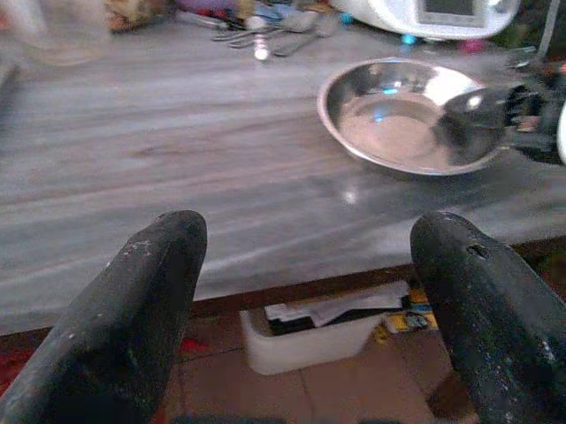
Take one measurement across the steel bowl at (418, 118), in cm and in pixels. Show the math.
Actual size ≈ 14.0 cm
Opposite edges: (318, 96), (499, 136)
Apparent size = √((499 − 318)² + (136 − 96)²) = 185 px
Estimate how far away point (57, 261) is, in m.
0.180
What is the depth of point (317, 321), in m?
0.703
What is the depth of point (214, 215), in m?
0.213
